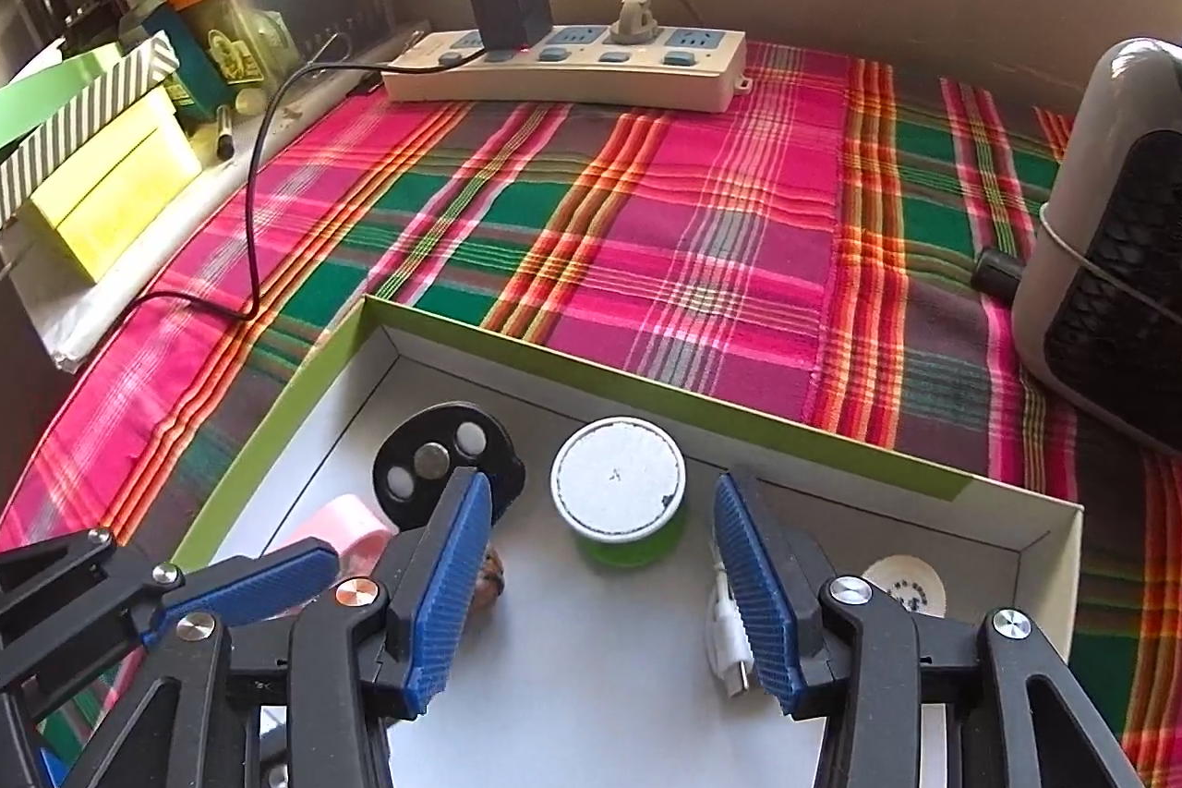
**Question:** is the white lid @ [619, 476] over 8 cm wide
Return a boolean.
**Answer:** False

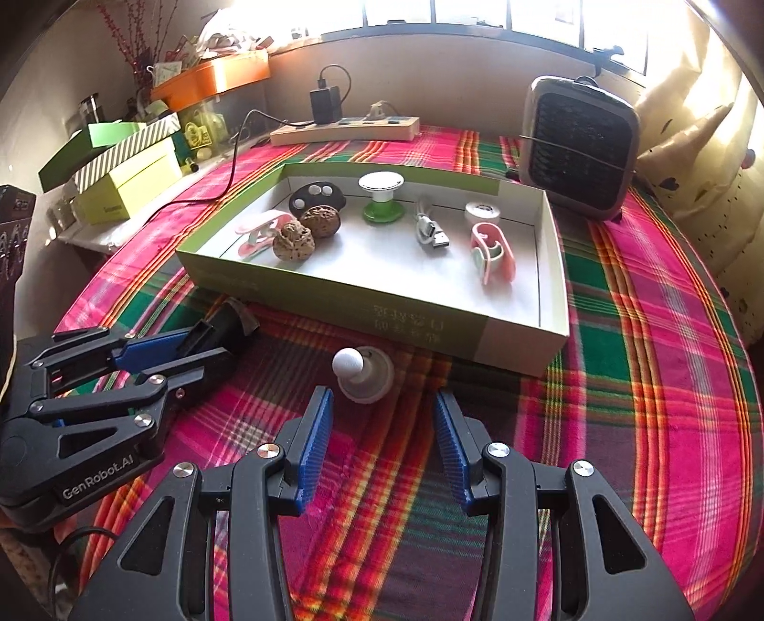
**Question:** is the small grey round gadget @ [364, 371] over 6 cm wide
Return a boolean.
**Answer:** False

